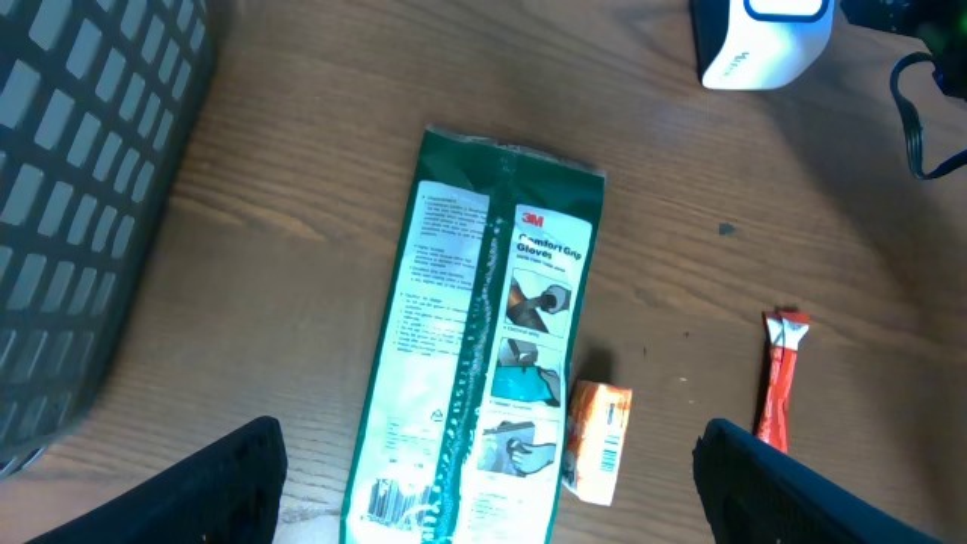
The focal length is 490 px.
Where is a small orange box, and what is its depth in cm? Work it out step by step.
Location: (599, 413)
Edges: (582, 499), (604, 384)
Size in the image = sqrt((604 - 582)^2 + (499 - 384)^2) = 117 px
Actual size: about 7.5 cm
Depth = focal length * actual size / size in the image = 490 * 7.5 / 117 = 31.4 cm
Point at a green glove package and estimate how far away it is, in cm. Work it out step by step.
Location: (455, 475)
Edges: (381, 334), (569, 371)
Size in the image = sqrt((569 - 381)^2 + (371 - 334)^2) = 192 px
Actual size: about 13.0 cm
Depth = focal length * actual size / size in the image = 490 * 13.0 / 192 = 33.2 cm
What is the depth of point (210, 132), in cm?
36.8
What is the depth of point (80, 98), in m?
0.23
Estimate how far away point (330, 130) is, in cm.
38.0
